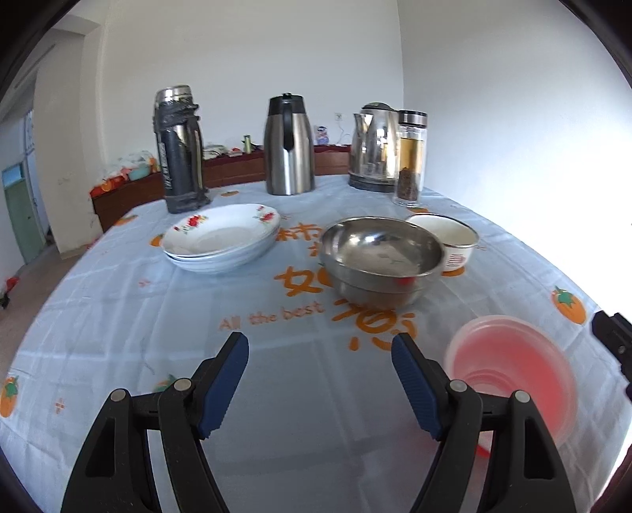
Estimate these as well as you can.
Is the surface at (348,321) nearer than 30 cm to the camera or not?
yep
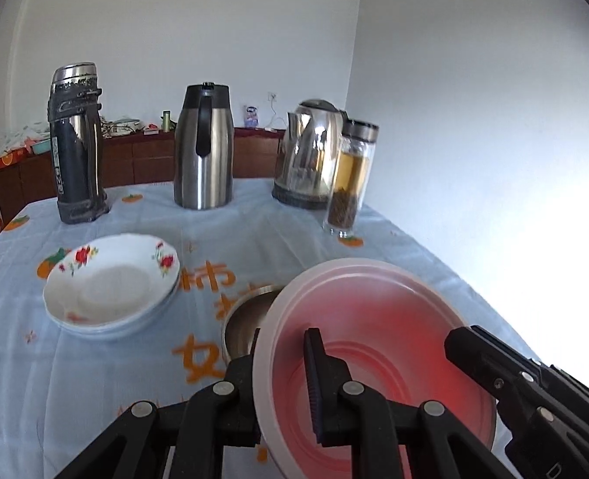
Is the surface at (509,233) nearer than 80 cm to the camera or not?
nope
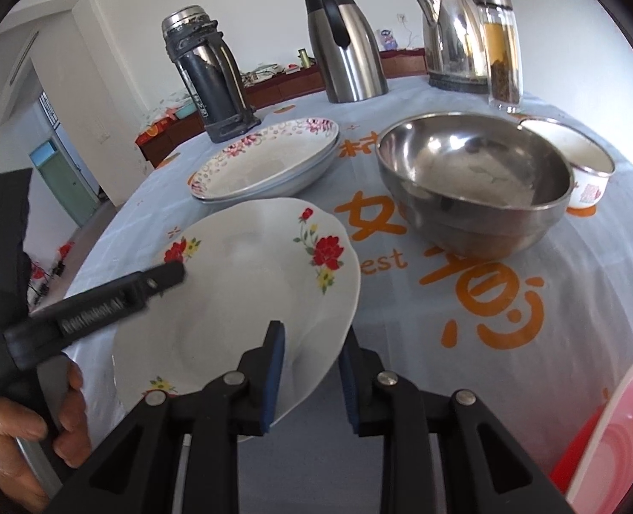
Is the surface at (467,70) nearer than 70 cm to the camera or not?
yep
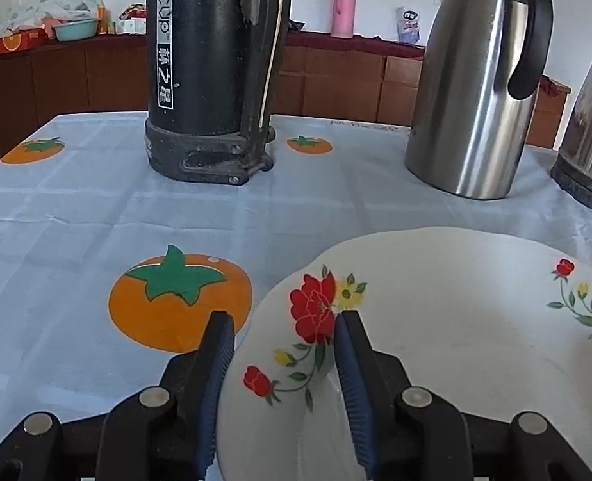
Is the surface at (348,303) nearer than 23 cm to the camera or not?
yep
